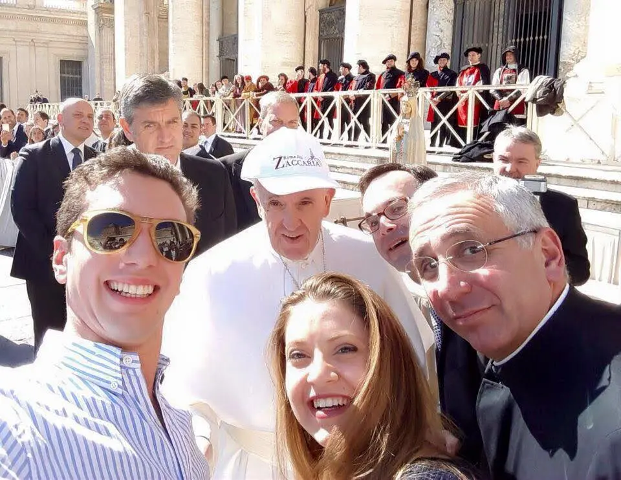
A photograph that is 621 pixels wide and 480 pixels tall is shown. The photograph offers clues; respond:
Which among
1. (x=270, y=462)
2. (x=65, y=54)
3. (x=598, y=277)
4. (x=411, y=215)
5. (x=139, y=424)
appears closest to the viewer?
(x=139, y=424)

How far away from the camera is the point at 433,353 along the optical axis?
228 cm

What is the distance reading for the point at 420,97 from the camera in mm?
9711

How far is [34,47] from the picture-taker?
3647cm

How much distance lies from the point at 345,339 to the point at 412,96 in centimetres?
605

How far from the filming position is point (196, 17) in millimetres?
22234

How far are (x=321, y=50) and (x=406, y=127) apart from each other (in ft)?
40.1

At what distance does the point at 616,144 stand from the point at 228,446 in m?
7.00

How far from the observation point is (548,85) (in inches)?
309

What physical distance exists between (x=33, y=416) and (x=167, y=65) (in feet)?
98.3

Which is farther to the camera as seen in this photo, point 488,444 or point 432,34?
point 432,34

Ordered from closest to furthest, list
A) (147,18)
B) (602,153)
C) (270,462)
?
1. (270,462)
2. (602,153)
3. (147,18)

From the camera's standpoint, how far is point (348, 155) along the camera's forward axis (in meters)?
10.6

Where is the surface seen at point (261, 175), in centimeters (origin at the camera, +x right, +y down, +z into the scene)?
(-18, -23, 211)

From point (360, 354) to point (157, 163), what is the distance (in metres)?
0.69

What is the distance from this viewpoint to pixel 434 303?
1.52m

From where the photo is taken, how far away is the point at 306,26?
18484 millimetres

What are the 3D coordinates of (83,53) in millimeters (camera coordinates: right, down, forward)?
(-14651, -12060, 38344)

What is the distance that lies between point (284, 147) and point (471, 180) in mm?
854

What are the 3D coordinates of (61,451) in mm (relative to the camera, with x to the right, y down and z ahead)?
(-438, 373, 1046)

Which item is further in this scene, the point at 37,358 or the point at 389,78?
the point at 389,78

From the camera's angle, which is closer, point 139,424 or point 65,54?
point 139,424

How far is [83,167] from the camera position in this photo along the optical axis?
1405 mm
